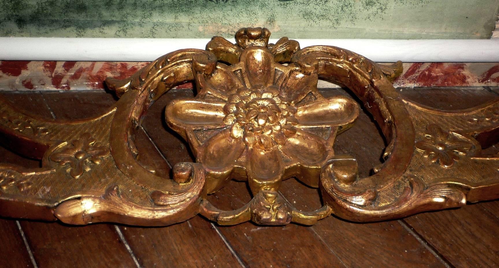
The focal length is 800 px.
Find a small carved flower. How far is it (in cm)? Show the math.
Pixel: (260, 116)
Endpoints: (224, 106), (296, 130)
Apparent span = √((296 − 224)² + (130 − 106)²) = 76 px
Actual span ≈ 6.8 cm
Distance = focal length × actual span ÷ apparent span = 800 × 6.8 ÷ 76 = 71.6 cm
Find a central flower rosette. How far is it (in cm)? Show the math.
Pixel: (259, 115)
Endpoints: (172, 100), (346, 128)
Apparent span = √((346 − 172)² + (128 − 100)²) = 176 px
Actual span ≈ 15.9 cm
Distance = focal length × actual span ÷ apparent span = 800 × 15.9 ÷ 176 = 72.3 cm
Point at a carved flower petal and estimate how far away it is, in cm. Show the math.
Pixel: (328, 112)
Endpoints: (295, 116), (359, 109)
Apparent span = √((359 − 295)² + (116 − 109)²) = 64 px
Actual span ≈ 5.8 cm
Distance = focal length × actual span ÷ apparent span = 800 × 5.8 ÷ 64 = 72.5 cm
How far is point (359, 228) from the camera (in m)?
0.704
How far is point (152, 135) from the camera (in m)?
0.791
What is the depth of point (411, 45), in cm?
84.7
